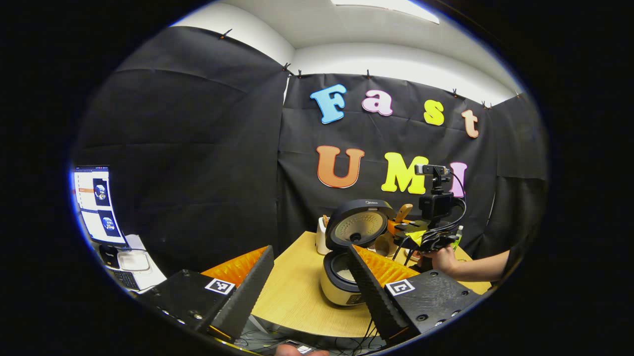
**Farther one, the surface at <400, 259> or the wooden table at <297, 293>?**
The surface at <400, 259>, I'd say.

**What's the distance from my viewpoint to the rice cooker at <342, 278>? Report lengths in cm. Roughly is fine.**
That's 37 centimetres.

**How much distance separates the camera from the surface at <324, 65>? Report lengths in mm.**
The depth is 1135 millimetres.

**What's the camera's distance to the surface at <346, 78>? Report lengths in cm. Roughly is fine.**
100 centimetres or so.

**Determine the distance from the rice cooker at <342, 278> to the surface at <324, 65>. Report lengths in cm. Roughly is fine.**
About 170 centimetres apart.

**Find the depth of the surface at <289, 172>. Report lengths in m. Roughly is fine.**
1.10 metres or so.

